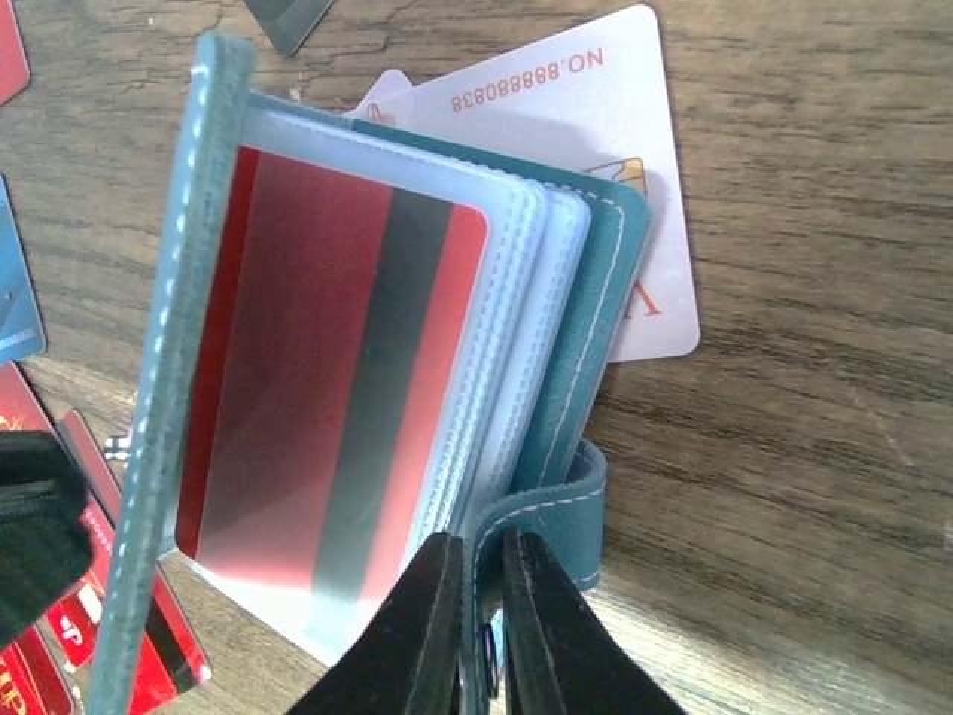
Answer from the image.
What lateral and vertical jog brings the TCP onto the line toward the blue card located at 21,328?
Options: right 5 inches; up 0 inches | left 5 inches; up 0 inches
left 5 inches; up 0 inches
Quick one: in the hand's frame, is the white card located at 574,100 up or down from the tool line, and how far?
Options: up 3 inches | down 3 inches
up 3 inches
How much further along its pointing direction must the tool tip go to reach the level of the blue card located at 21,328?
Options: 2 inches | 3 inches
3 inches
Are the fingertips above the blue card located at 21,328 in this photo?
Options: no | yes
no
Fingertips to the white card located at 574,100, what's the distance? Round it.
3 inches
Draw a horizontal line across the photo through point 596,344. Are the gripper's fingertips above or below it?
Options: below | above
below
